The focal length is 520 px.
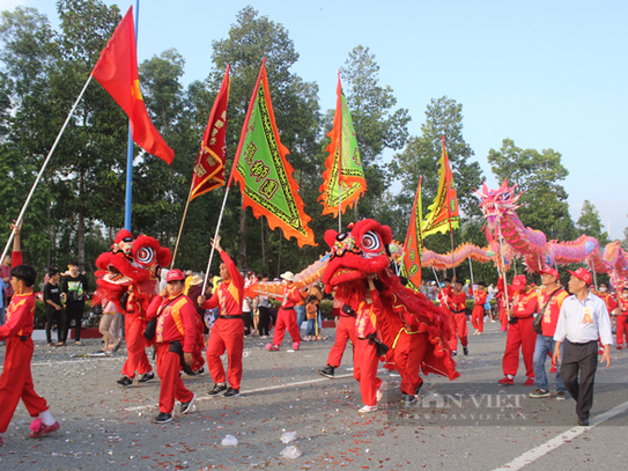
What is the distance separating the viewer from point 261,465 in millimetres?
4153

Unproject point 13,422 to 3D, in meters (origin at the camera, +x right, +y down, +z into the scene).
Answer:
(-3.09, 1.93, 5.24)

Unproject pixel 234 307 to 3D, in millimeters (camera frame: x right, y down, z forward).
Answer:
(-1053, 945, 6805)

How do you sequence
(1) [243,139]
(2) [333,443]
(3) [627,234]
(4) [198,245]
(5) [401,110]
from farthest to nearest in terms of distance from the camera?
(3) [627,234]
(5) [401,110]
(4) [198,245]
(1) [243,139]
(2) [333,443]

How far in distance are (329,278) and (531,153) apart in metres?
44.5

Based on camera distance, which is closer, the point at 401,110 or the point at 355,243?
the point at 355,243

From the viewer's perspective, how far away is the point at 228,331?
6.69 m

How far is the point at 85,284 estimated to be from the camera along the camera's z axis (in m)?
11.6

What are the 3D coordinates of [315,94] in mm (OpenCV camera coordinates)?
(74, -10259, 37741)

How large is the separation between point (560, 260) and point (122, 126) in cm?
2009

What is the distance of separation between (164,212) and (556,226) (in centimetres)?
3355

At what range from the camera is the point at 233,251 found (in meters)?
33.2

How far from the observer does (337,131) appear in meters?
11.4

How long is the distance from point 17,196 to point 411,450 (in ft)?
62.9

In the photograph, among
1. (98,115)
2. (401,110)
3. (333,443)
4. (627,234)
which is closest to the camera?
(333,443)

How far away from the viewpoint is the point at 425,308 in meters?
6.60

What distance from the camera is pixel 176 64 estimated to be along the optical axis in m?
31.9

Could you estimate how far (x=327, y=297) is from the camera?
74.9 ft

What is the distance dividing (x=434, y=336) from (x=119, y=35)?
255 inches

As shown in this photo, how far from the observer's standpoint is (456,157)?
122 feet

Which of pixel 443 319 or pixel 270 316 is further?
pixel 270 316

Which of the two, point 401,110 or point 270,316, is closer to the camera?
point 270,316

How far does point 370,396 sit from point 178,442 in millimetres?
2270
